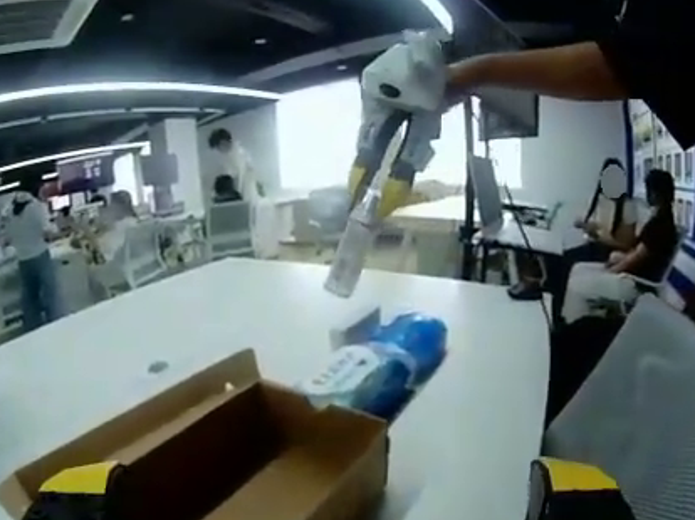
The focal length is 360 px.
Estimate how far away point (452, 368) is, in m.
0.528
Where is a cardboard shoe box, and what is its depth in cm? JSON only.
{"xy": [252, 482], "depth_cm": 34.1}
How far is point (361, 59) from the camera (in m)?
4.348
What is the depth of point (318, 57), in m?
4.116
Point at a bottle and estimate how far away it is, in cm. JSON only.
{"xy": [358, 239], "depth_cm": 36.5}
